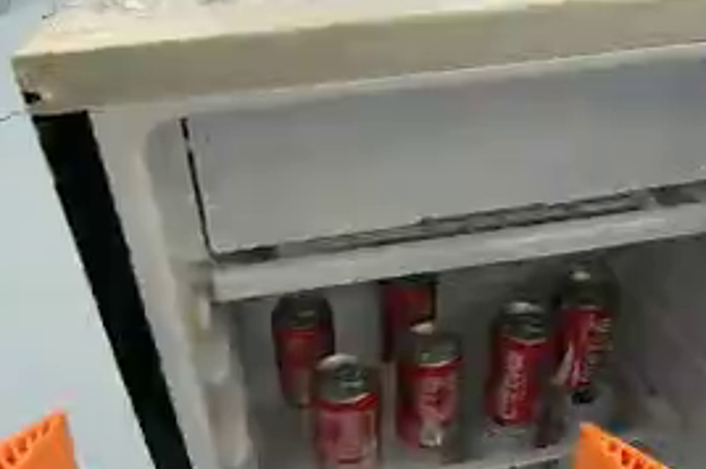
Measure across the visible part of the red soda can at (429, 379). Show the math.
Physical size ≈ 11.4 cm
Edge pixels: (426, 447), (432, 323)
Size in pixels = √((432 - 426)² + (447 - 323)²) = 124 px
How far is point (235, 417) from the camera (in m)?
0.484
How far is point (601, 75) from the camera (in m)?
0.343
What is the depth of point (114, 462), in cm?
104.6
